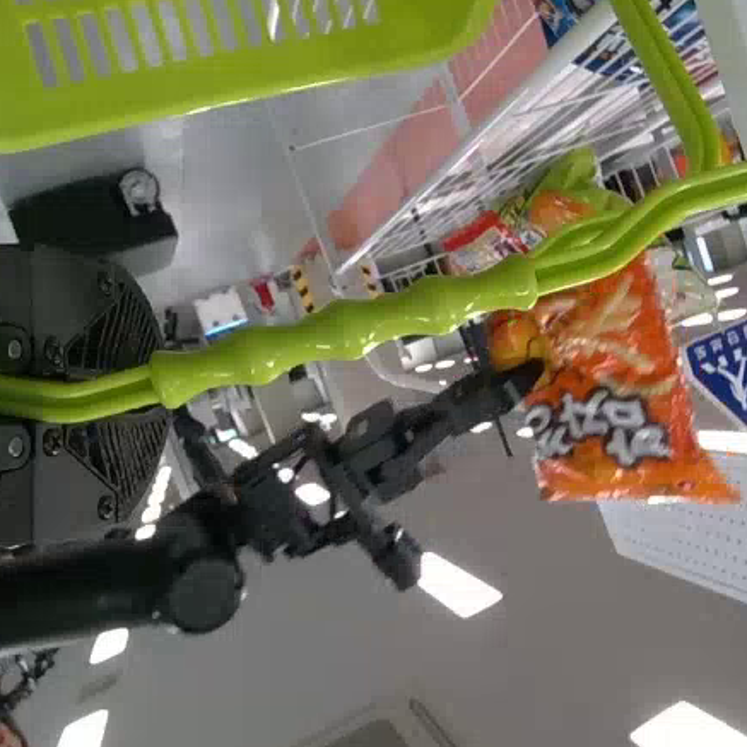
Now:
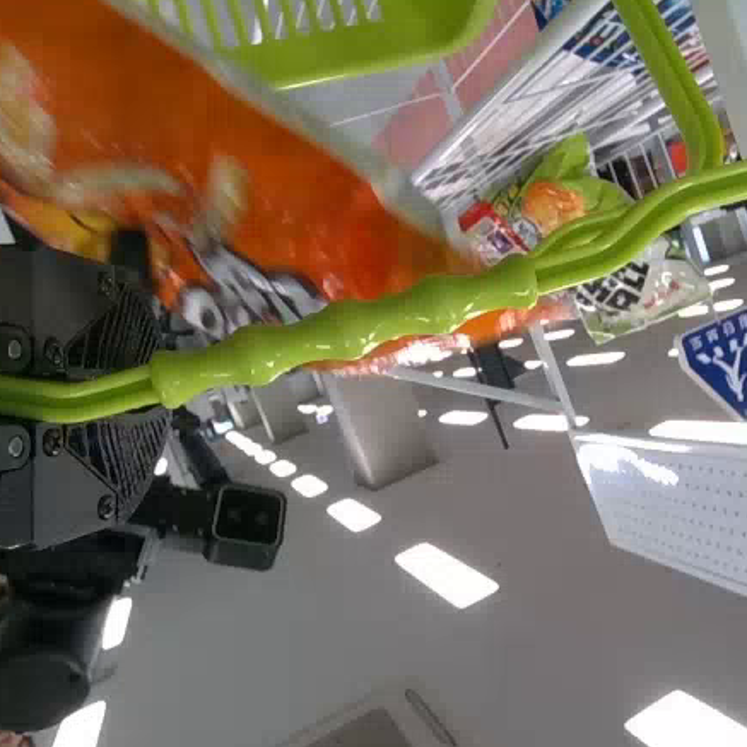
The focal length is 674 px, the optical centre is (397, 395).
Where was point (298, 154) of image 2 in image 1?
moved
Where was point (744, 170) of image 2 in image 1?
moved
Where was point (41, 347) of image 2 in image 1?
on the gripper
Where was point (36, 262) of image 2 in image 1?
on the gripper
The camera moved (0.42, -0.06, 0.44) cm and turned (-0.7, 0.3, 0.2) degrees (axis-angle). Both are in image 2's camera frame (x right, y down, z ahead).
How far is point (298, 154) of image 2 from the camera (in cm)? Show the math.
Same point in image 1: it moved, so can't triangulate
Depth by eye ≈ 16.1 cm
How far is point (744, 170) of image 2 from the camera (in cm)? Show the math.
Same point in image 1: it moved, so can't triangulate
Depth by eye ≈ 13.7 cm
